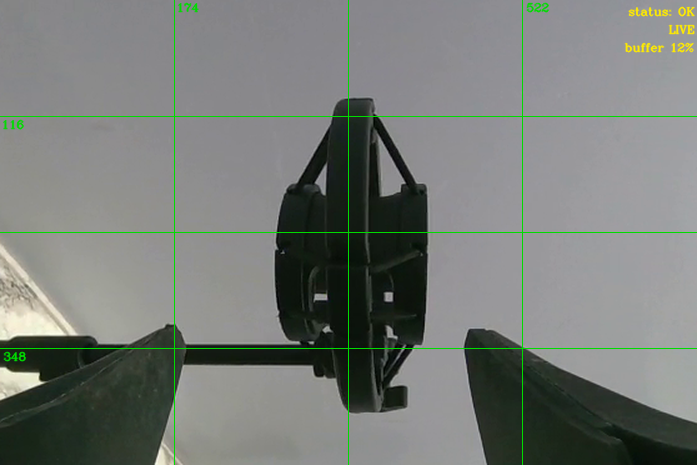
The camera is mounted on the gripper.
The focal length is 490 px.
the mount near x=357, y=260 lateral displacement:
right 0.9 centimeters
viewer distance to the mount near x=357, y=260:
12.4 centimeters
